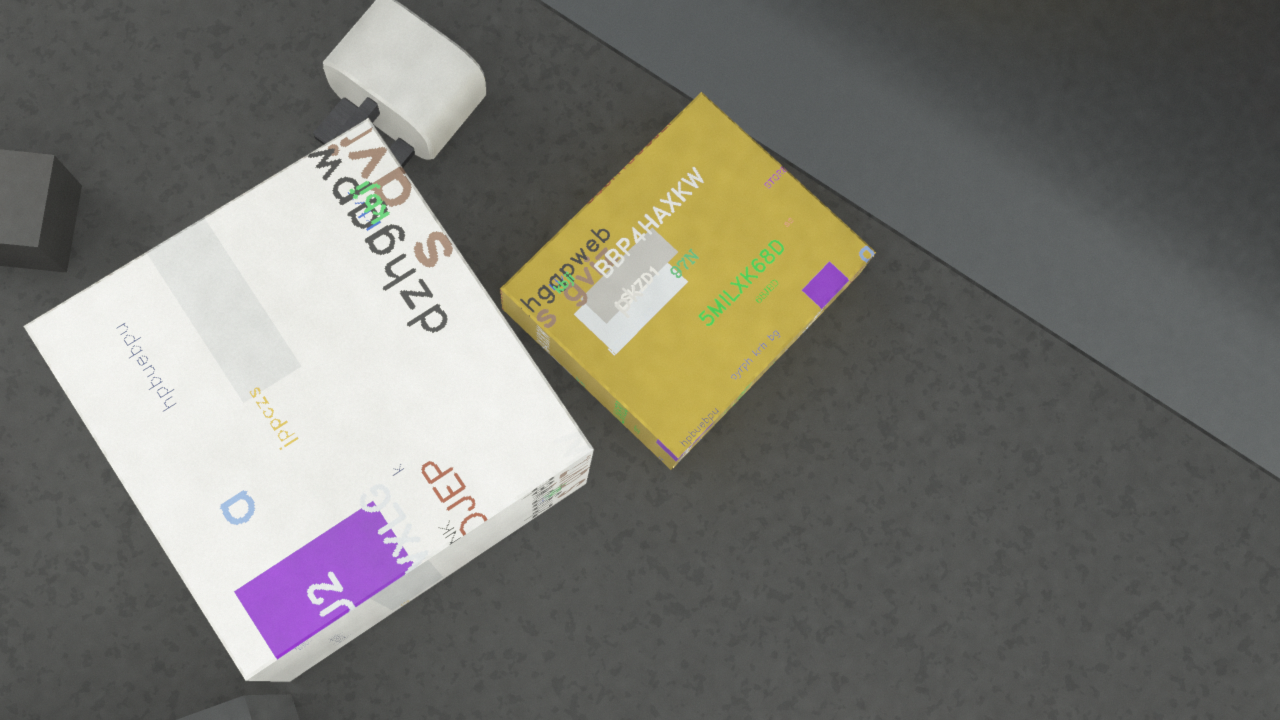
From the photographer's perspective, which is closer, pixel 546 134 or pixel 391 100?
pixel 391 100

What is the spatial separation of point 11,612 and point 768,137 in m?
0.319

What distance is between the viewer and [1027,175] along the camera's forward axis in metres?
0.502

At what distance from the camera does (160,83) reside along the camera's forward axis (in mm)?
496

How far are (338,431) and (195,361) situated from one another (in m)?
0.042

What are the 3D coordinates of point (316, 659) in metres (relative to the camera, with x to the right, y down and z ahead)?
(-0.094, 0.087, 0.450)

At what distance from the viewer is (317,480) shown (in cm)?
40.1

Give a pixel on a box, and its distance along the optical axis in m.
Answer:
[313, 405], 0.405 m

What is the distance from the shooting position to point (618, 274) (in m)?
0.464

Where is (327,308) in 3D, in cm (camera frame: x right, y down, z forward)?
(-8.3, -1.4, 41.1)

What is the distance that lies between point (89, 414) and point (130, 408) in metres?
0.010

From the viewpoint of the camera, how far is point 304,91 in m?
0.498

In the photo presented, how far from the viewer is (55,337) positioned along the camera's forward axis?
40.5cm

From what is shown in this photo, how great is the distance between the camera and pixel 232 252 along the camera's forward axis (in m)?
0.412

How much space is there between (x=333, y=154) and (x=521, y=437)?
0.306ft

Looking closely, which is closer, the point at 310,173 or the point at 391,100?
the point at 310,173

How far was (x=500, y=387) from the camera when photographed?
1.344ft

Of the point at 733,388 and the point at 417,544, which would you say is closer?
the point at 417,544
